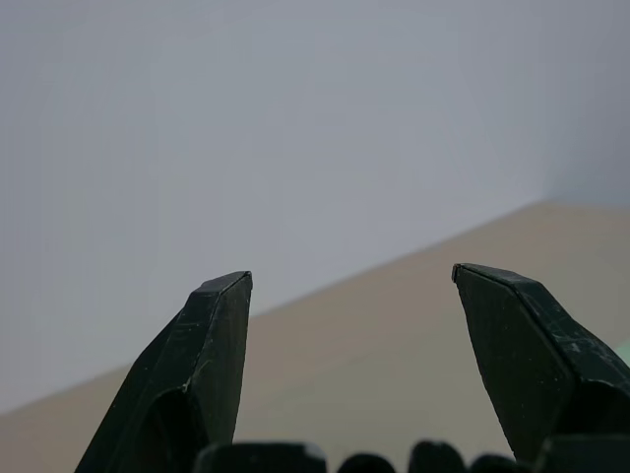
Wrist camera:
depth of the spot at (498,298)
8.1 centimetres

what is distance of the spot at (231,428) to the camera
7.6 centimetres

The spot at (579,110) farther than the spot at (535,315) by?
75.2 centimetres

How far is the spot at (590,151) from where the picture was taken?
86.2 centimetres

